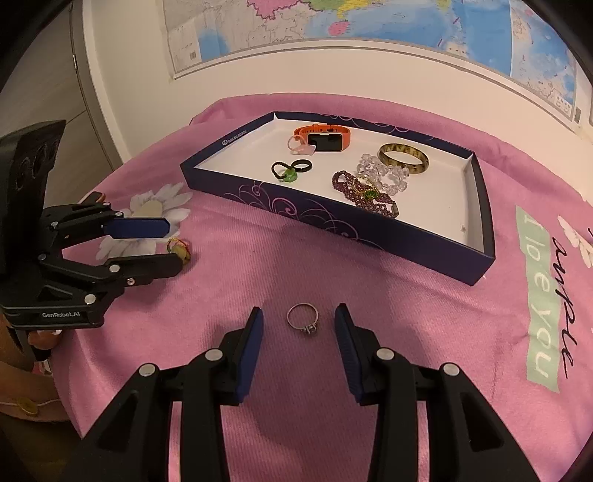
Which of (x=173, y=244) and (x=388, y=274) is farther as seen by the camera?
(x=173, y=244)

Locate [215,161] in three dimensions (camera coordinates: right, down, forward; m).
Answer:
(-0.102, -0.118, 0.252)

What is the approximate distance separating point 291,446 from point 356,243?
0.136 meters

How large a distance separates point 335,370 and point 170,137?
54.8 cm

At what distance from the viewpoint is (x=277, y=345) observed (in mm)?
119

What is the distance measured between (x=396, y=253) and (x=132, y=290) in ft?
0.678

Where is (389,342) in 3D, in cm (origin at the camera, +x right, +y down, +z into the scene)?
(5.1, 4.8, 11.3)

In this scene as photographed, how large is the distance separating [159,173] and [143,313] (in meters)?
0.244

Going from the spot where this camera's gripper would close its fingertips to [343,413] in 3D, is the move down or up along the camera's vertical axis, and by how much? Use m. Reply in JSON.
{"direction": "down", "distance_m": 0.042}

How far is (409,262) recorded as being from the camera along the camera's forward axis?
0.144 m

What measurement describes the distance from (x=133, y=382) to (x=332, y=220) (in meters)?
0.149

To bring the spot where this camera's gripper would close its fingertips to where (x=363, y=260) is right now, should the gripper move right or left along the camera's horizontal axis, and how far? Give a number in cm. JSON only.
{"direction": "right", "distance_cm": 4.3}

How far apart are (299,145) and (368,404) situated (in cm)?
28.6

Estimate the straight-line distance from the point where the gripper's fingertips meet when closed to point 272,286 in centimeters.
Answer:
2.9

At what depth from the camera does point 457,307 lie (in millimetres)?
119

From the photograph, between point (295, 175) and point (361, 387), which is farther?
point (295, 175)

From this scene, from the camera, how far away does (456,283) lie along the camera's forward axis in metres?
0.129

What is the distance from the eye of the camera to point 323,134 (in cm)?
23.6

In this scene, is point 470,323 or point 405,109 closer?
point 470,323

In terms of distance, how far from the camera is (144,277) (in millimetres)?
119

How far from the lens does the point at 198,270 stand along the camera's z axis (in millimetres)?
158

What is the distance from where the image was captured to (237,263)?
0.522 ft

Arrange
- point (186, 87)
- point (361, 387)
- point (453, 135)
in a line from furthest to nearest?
point (186, 87) → point (453, 135) → point (361, 387)

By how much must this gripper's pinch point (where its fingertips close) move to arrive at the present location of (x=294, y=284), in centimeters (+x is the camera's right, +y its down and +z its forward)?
(-0.3, -1.9, 1.5)

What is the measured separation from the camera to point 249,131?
0.284 meters

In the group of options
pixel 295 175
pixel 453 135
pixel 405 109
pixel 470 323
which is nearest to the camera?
pixel 470 323

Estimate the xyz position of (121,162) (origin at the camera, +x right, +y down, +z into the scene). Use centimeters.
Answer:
(-101.8, -54.6, 93.5)
